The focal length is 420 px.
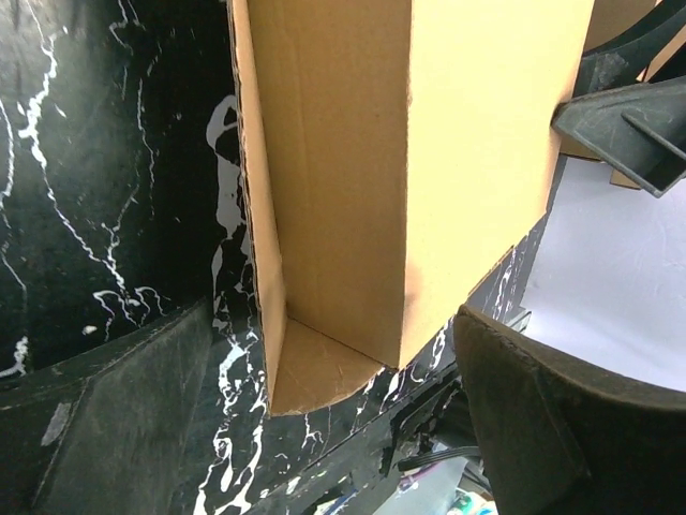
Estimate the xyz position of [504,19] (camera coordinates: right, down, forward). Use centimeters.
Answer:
(5.8, -8.2, 14.3)

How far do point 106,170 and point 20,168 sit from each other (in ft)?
0.068

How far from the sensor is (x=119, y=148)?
0.121 meters

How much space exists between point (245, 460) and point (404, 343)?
0.389 ft

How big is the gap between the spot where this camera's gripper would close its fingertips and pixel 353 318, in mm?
21

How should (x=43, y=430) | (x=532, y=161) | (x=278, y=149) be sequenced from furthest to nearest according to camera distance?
1. (x=532, y=161)
2. (x=278, y=149)
3. (x=43, y=430)

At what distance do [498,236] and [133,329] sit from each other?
0.565 feet

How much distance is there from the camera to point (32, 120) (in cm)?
10.3

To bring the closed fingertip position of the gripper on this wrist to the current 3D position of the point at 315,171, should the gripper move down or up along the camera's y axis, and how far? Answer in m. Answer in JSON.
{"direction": "up", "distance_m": 0.049}

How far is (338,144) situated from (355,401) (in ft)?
0.701

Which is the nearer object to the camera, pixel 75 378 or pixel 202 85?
pixel 75 378

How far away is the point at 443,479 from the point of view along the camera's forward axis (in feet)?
1.959

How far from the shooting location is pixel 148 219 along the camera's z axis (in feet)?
0.443

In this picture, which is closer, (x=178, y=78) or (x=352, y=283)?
(x=178, y=78)

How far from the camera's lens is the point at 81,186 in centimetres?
11.7

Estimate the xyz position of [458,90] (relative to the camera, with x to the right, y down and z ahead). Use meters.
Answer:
(0.039, -0.054, 0.133)

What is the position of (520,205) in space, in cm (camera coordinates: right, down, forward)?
(10.0, -3.0, 22.7)

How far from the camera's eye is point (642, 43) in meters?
0.265

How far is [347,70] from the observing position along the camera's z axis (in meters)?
0.116

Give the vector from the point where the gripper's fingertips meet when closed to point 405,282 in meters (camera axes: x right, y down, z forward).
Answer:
(0.026, -0.011, -0.005)

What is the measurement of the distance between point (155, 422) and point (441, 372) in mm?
362

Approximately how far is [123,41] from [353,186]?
76 millimetres

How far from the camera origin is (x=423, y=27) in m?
0.107

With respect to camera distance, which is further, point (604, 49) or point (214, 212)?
point (604, 49)

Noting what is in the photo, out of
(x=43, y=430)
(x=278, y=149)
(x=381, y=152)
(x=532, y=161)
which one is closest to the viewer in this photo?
(x=43, y=430)

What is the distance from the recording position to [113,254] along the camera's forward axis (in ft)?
0.425

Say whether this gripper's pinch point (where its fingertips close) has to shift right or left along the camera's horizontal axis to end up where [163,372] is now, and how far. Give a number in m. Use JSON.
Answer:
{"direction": "left", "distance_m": 0.042}
